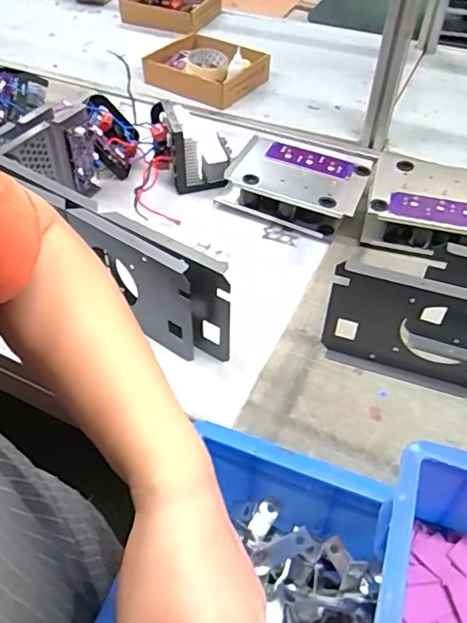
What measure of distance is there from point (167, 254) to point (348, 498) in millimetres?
298

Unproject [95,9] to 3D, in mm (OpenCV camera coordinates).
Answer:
(-370, -808, 1395)

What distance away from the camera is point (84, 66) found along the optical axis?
119.3cm

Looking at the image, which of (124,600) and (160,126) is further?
(160,126)

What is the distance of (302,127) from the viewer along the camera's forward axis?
101.9 centimetres

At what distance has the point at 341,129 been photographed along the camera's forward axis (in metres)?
1.00

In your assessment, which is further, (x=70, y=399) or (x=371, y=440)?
(x=371, y=440)

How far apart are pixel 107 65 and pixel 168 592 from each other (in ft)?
3.88

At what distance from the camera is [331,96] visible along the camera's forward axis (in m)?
1.08

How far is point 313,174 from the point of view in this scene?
0.82 meters

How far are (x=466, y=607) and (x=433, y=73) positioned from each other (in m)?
1.13

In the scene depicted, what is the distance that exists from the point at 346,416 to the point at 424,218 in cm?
31.2

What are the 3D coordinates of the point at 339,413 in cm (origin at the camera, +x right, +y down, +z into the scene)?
(11.8, 11.2, 61.9)

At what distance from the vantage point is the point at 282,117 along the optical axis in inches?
41.15

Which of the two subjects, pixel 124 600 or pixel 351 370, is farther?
pixel 351 370

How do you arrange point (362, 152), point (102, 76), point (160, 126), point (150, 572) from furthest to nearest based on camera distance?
point (102, 76), point (362, 152), point (160, 126), point (150, 572)

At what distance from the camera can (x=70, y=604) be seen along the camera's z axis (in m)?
0.37

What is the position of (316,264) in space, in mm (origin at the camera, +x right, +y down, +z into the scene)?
(119, -68, 784)

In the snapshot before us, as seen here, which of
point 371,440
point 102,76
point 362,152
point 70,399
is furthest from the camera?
point 102,76

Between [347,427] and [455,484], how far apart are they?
257 millimetres

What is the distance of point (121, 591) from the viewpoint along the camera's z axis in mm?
254

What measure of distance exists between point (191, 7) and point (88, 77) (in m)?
0.38

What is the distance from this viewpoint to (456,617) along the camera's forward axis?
1.163 feet
